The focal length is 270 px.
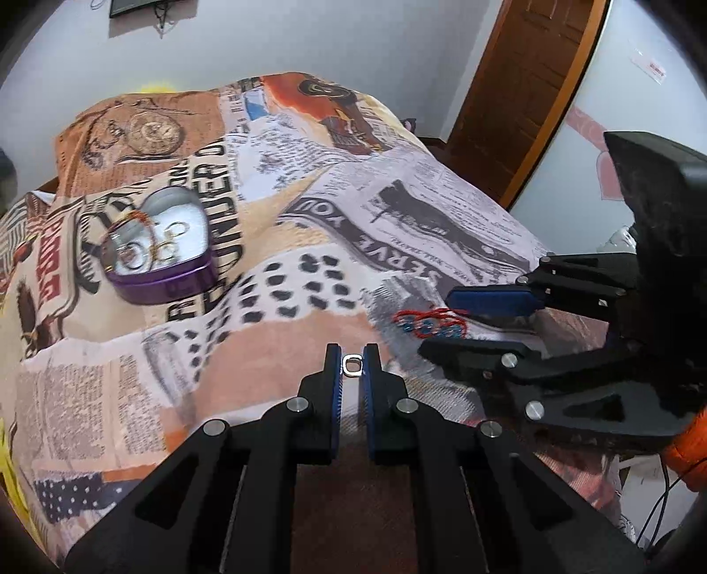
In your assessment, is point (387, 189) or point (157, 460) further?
point (387, 189)

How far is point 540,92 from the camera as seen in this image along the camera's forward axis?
42.82 inches

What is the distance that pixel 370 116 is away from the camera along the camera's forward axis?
0.543 meters

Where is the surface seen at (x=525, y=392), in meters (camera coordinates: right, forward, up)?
(0.066, 0.083, -0.042)

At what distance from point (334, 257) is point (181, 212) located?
13.6 cm

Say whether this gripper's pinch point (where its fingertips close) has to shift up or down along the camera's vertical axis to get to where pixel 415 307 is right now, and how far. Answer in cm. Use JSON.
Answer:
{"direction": "up", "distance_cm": 2.1}

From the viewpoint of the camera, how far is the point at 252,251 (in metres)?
0.184

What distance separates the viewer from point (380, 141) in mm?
454

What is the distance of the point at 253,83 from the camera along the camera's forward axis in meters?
0.556

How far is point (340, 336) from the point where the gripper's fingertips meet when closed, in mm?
12

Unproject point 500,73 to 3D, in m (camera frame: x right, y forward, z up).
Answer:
(1.029, 1.252, 1.484)

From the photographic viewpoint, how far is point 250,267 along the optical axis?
16.5cm

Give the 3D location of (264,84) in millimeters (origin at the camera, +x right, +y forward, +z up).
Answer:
(-238, 550, 532)

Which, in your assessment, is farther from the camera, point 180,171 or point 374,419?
point 180,171

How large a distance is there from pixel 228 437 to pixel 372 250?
15.1 cm

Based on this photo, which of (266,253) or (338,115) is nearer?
(266,253)

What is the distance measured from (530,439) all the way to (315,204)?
19.8 centimetres

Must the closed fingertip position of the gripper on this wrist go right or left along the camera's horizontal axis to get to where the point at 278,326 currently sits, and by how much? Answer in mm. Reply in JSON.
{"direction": "left", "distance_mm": 38}

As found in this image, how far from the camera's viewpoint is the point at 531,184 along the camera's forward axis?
985 mm

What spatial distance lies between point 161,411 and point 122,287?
0.304 feet

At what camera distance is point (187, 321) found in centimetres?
15.8

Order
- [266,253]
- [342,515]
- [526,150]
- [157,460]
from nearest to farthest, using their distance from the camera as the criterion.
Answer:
[342,515] < [157,460] < [266,253] < [526,150]

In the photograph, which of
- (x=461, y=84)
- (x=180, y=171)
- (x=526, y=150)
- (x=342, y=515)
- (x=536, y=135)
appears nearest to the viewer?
(x=342, y=515)

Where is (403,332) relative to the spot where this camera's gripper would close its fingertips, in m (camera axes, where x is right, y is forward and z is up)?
(0.026, 0.012, 0.009)

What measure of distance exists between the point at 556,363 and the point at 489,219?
251 millimetres

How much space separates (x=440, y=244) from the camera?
0.684 ft

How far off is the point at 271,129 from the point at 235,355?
336 millimetres
